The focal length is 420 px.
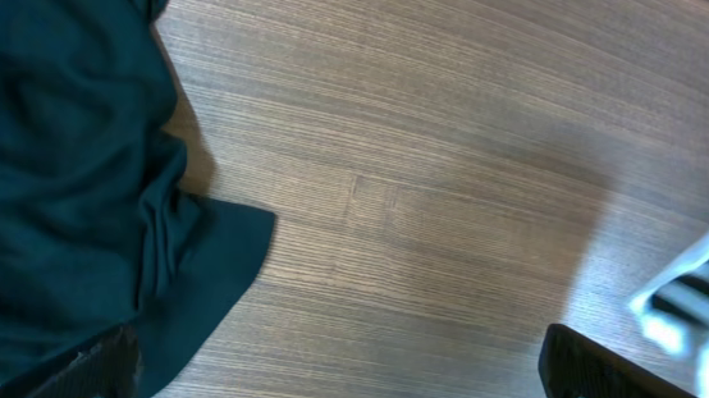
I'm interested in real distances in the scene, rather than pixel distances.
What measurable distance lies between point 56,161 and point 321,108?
19.0 cm

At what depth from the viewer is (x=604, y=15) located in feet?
1.368

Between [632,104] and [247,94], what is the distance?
37.5cm

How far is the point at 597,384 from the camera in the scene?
7.6 cm

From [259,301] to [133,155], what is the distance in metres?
0.143

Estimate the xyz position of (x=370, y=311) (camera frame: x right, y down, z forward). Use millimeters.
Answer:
(13, 93, 344)

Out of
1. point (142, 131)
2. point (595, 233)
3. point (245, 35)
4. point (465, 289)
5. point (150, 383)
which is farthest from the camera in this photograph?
point (595, 233)

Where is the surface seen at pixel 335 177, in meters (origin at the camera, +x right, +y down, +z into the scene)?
(-0.016, -0.018, 0.343)

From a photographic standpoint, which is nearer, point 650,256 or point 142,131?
point 142,131

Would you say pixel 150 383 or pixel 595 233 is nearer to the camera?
pixel 150 383

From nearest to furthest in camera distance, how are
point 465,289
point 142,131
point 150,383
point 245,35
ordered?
point 142,131 → point 150,383 → point 245,35 → point 465,289

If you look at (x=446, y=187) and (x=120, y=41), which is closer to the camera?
(x=120, y=41)

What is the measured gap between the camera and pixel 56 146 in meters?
0.250

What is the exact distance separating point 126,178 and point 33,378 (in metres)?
0.217

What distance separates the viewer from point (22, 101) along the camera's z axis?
0.253m

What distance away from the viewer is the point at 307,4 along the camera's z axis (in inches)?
13.64

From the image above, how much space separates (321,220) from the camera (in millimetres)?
339

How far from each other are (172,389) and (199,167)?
0.168m

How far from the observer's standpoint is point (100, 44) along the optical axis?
29.0 centimetres

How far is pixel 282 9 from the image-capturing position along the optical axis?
1.120 ft

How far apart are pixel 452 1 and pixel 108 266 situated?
351 millimetres

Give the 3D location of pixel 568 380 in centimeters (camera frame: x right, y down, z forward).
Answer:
(4.4, 3.7, 8.5)

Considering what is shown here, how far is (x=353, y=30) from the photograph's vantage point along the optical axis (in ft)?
1.164
